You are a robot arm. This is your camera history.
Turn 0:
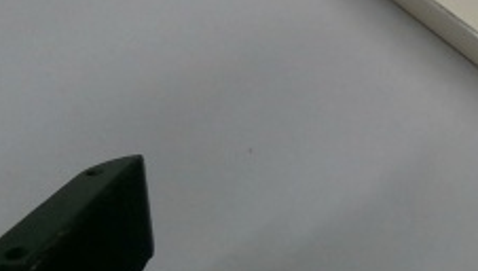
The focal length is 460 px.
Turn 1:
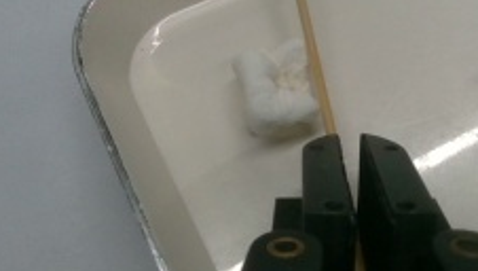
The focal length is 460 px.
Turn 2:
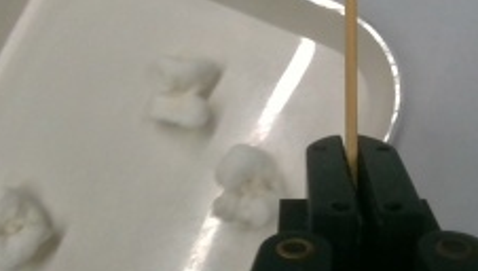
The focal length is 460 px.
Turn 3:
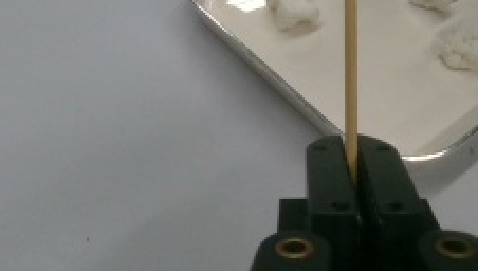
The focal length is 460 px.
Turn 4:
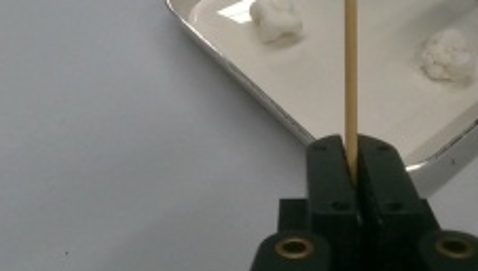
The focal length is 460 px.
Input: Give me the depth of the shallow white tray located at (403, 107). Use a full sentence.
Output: In camera coordinates, the shallow white tray located at (403, 107) has a depth of 18.7 centimetres.
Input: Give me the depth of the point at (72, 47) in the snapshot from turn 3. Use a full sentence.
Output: The distance between the lens and the point at (72, 47) in the snapshot from turn 3 is 21.4 centimetres.
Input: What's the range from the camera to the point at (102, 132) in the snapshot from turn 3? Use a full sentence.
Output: The camera depth at the point at (102, 132) in the snapshot from turn 3 is 18.4 centimetres.
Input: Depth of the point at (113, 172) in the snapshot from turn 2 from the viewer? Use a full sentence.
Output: The point at (113, 172) in the snapshot from turn 2 has a depth from the camera of 16.6 centimetres.
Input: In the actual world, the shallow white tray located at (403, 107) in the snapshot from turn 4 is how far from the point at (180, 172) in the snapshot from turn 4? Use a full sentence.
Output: In the real scene, the shallow white tray located at (403, 107) in the snapshot from turn 4 and the point at (180, 172) in the snapshot from turn 4 are separated by 9.5 centimetres, point to point.
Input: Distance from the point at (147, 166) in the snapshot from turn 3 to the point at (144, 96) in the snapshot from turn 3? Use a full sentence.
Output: The segment joining the point at (144, 96) in the snapshot from turn 3 and the point at (147, 166) in the snapshot from turn 3 has a length of 3.5 centimetres.
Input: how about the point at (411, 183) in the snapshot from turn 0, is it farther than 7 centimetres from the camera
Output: yes
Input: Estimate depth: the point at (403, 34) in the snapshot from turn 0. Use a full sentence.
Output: The z-distance from the camera to the point at (403, 34) in the snapshot from turn 0 is 17.8 centimetres.
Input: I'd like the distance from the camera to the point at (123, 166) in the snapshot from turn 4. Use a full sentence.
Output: The range from the camera to the point at (123, 166) in the snapshot from turn 4 is 17.8 centimetres.
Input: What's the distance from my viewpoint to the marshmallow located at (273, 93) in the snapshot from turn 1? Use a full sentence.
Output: Judging by eye, the marshmallow located at (273, 93) in the snapshot from turn 1 is 11.2 centimetres from the camera.
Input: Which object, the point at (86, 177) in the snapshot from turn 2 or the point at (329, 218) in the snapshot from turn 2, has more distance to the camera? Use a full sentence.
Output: When the point at (86, 177) in the snapshot from turn 2 and the point at (329, 218) in the snapshot from turn 2 are compared by camera distance, the farther is the point at (86, 177) in the snapshot from turn 2.
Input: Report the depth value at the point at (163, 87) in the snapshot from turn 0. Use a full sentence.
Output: Judging by eye, the point at (163, 87) in the snapshot from turn 0 is 17.2 centimetres from the camera.
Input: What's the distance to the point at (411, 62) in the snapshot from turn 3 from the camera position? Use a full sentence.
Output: Along the camera's viewing axis, the point at (411, 62) in the snapshot from turn 3 is 19.7 centimetres out.
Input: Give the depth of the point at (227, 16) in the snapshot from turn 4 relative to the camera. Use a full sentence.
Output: The camera is separated from the point at (227, 16) in the snapshot from turn 4 by 22.8 centimetres.
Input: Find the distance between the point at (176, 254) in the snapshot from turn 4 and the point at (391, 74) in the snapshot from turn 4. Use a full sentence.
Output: The real-world distance between the point at (176, 254) in the snapshot from turn 4 and the point at (391, 74) in the snapshot from turn 4 is approximately 11.9 centimetres.
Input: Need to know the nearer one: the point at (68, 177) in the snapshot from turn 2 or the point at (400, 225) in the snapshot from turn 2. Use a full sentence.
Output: Between the point at (68, 177) in the snapshot from turn 2 and the point at (400, 225) in the snapshot from turn 2, the lens is nearest to the point at (400, 225) in the snapshot from turn 2.
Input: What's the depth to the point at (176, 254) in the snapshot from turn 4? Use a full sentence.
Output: The point at (176, 254) in the snapshot from turn 4 appears at a camera distance of 15.4 centimetres.
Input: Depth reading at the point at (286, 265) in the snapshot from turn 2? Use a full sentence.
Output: The camera sees the point at (286, 265) in the snapshot from turn 2 at a depth of 6.6 centimetres.
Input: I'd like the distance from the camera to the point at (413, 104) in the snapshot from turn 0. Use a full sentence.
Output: The distance between the lens and the point at (413, 104) in the snapshot from turn 0 is 15.9 centimetres.
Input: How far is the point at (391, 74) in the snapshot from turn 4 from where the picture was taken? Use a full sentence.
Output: From where the picture was taken, the point at (391, 74) in the snapshot from turn 4 is about 19.9 centimetres away.
